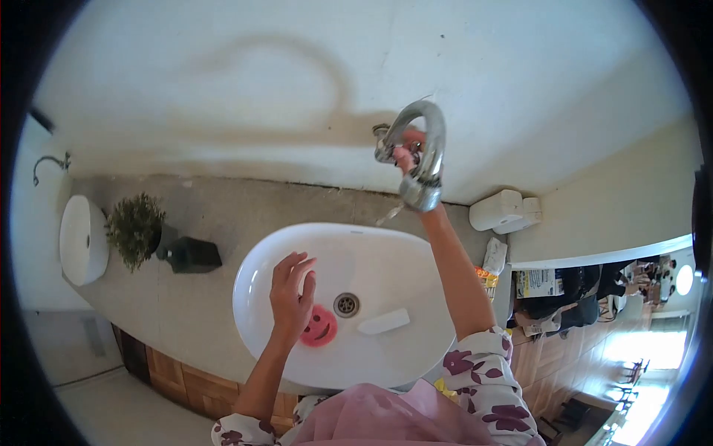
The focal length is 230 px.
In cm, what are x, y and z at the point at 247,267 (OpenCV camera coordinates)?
(-22.3, 8.8, 41.0)

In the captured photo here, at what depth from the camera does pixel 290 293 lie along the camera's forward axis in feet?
1.10

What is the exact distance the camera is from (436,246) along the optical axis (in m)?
0.35

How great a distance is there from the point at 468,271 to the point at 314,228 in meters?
0.31

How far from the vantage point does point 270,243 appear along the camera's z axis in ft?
1.43

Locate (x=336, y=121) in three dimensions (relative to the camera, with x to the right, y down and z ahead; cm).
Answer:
(-3.7, -16.0, 33.7)

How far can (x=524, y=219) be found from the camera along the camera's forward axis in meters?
0.47

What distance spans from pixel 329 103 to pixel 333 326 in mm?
437

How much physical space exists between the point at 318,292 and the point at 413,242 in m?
0.24

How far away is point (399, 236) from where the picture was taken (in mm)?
479

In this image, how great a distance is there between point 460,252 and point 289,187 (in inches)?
18.24

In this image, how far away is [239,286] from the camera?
1.303 ft

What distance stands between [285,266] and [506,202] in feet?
1.67

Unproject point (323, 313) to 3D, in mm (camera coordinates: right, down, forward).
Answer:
(-81, 201, 477)

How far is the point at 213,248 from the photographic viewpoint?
0.53 metres

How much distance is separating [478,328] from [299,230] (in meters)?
0.38

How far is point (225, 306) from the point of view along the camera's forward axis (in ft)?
1.60

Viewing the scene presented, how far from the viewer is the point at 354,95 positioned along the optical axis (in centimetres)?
27.0
